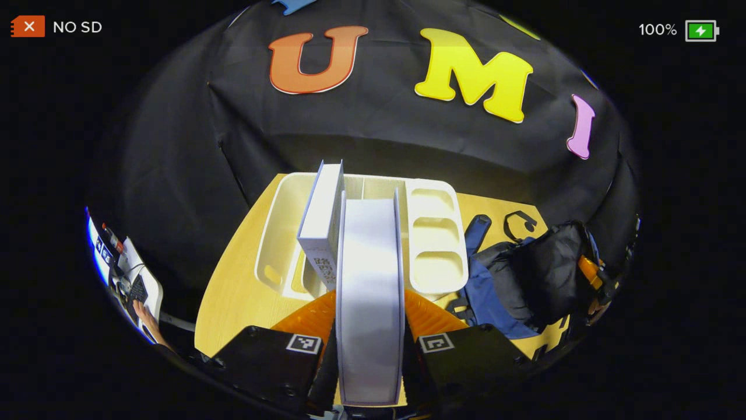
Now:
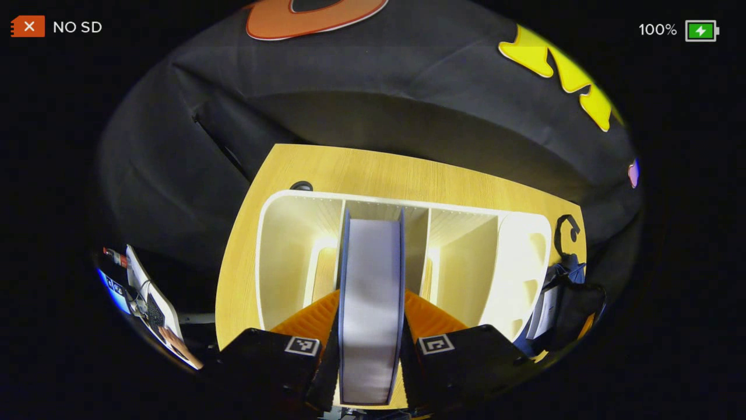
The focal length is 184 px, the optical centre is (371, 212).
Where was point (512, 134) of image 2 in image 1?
[436, 150]
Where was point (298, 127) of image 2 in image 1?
[295, 161]
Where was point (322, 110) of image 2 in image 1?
[312, 148]
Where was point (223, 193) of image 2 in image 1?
[228, 210]
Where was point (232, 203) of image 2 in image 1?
[233, 221]
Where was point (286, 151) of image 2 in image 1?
[285, 177]
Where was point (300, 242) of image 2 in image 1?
[293, 217]
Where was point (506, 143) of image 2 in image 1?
[434, 158]
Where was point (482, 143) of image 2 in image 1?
[417, 162]
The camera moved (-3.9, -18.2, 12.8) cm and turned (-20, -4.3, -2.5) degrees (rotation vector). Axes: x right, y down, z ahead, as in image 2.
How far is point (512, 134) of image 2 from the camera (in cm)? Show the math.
In image 1: (436, 150)
Lens distortion: too large to triangulate
Estimated depth ≈ 25.5 cm
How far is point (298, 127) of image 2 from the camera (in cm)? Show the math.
In image 1: (295, 161)
Lens distortion: too large to triangulate
Estimated depth ≈ 36.8 cm
